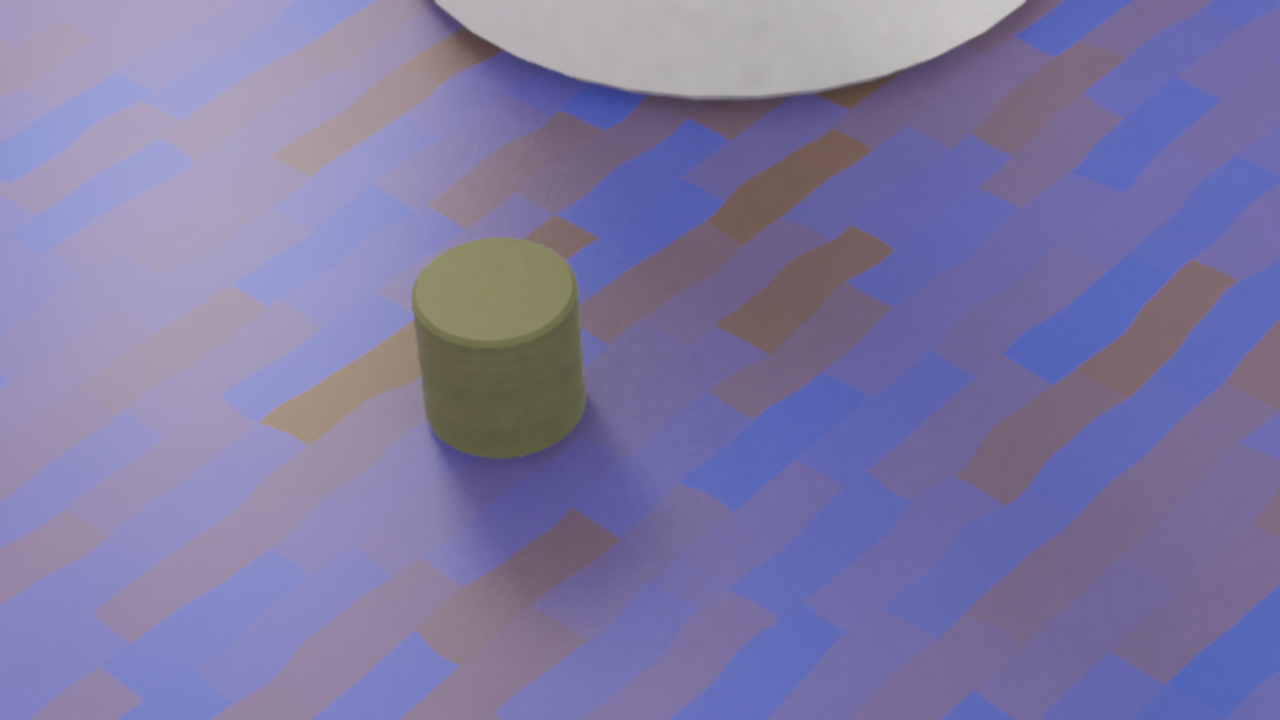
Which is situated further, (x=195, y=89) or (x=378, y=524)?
(x=195, y=89)

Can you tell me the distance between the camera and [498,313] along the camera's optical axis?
0.493m

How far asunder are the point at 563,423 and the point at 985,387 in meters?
0.074

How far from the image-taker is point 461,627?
0.479 meters

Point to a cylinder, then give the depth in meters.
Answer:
(499,347), 0.488 meters

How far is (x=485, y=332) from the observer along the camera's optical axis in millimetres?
490

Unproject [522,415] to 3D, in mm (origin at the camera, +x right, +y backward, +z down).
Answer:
(-20, -499, 9)

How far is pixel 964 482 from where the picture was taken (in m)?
0.498

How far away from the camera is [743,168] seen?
1.843ft

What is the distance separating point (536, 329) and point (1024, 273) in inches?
3.89

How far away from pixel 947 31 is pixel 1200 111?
5.1 cm

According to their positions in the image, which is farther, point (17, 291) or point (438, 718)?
point (17, 291)

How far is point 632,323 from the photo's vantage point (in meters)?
0.531

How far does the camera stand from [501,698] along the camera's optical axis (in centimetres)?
46.7

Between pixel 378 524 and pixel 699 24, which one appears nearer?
pixel 378 524

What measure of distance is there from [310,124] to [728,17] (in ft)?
0.277

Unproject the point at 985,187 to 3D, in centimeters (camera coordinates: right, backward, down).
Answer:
(6.4, -55.5, -3.2)

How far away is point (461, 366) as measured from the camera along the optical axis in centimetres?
49.3
